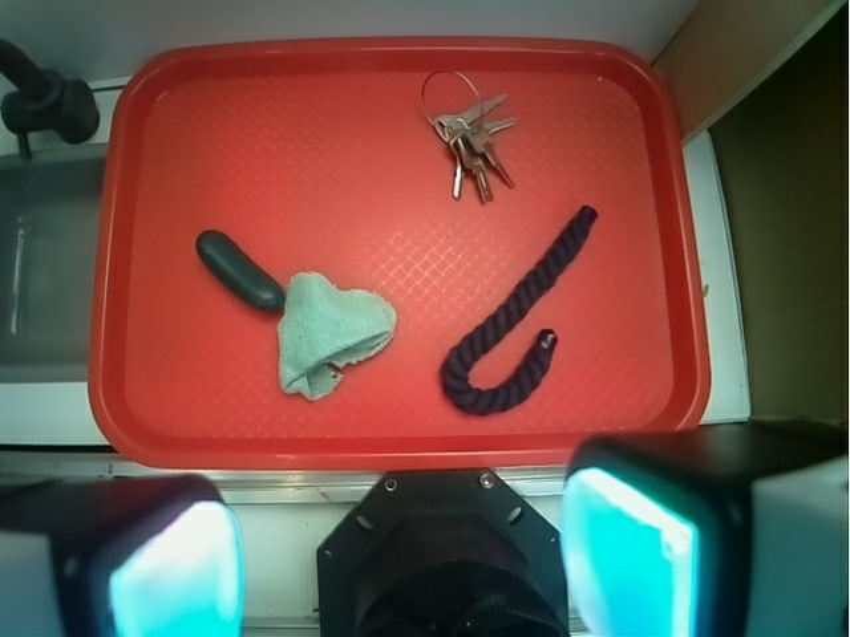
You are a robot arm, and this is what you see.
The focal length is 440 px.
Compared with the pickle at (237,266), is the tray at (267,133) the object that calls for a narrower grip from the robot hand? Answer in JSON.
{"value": "no"}
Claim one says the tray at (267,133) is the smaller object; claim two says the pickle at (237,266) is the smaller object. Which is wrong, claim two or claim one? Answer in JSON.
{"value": "claim one"}
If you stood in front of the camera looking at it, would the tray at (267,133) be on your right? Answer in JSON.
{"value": "yes"}
